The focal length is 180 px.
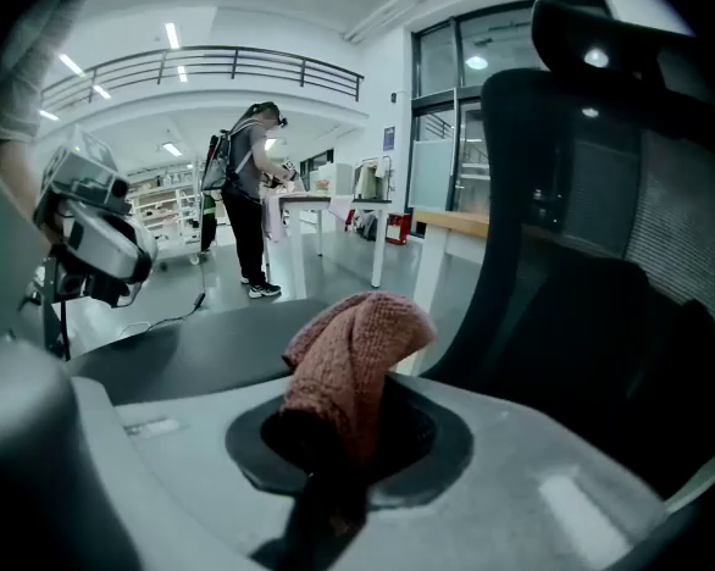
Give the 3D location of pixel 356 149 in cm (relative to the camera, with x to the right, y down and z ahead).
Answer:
(-0.5, -304.1, 357.5)

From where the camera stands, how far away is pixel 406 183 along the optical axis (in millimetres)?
3121

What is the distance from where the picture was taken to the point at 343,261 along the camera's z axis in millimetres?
2196

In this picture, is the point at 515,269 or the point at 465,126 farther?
the point at 465,126

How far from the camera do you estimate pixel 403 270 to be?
203.9 centimetres

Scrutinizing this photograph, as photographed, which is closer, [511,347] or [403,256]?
[511,347]

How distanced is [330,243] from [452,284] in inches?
76.98

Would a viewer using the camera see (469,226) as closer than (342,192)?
Yes

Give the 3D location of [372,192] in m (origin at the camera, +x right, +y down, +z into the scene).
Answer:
(0.287, -1.732, 3.205)

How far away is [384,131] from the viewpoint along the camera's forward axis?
2.827 meters

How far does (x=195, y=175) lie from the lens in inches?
83.19

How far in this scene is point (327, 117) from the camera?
8.954 ft

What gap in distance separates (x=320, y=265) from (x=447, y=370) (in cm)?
192.7

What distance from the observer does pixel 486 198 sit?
2215mm

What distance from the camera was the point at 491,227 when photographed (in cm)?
18.3

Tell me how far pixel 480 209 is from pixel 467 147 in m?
0.980

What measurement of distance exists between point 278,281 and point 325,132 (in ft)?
14.476

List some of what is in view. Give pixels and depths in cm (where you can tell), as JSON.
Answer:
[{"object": "reddish knitted cloth", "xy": [355, 361]}, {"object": "white table", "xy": [378, 242], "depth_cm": 144.6}]
